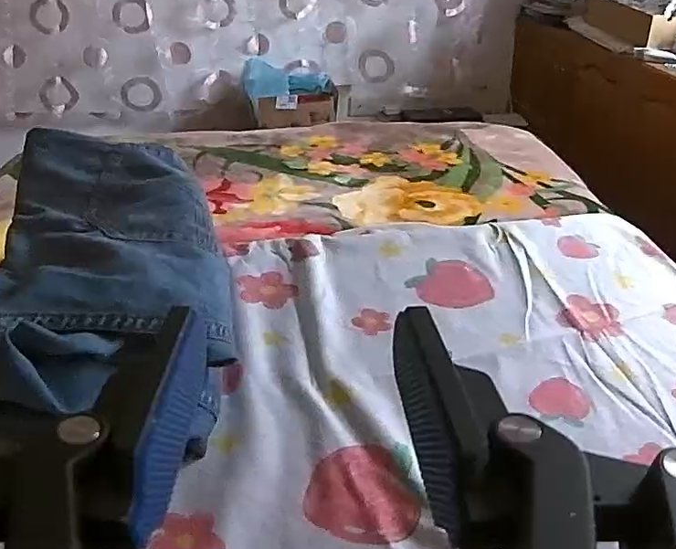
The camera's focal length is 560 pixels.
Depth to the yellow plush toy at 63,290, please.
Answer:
I don't see any yellow plush toy in this image.
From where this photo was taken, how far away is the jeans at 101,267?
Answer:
Estimated at 34.6 cm.
